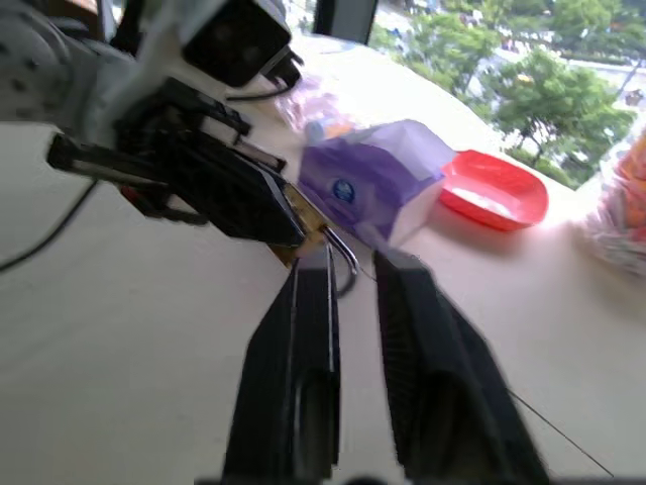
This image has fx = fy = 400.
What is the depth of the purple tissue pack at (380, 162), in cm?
39.0
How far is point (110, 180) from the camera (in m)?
0.172
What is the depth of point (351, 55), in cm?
65.4
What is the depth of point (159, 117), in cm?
17.8
